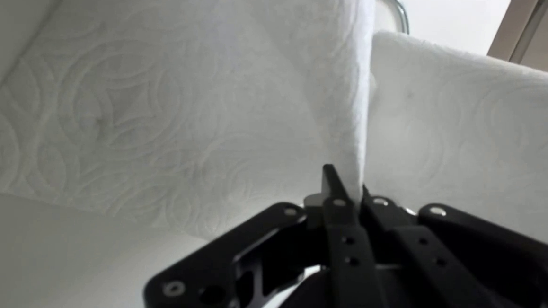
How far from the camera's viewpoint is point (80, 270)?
179 mm

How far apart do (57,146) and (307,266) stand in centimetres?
11.1

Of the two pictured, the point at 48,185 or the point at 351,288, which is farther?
the point at 48,185

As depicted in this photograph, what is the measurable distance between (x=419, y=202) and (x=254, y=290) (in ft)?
0.37

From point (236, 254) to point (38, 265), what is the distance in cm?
12.0

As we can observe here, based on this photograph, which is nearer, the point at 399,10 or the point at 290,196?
the point at 290,196

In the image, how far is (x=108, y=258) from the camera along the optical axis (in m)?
0.19

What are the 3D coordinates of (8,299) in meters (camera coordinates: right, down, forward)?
(-0.123, 0.067, 0.161)

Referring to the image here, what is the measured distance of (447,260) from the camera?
8.9 centimetres

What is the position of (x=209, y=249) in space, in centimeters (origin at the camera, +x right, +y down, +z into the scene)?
(-1.8, 2.7, 10.0)

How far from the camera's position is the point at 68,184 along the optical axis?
5.90 inches

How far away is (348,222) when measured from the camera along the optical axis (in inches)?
4.41

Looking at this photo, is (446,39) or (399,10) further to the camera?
(446,39)

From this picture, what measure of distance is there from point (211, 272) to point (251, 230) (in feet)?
0.07

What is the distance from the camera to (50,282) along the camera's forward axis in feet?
0.56

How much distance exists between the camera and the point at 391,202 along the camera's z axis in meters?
0.13

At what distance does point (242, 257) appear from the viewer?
0.317ft
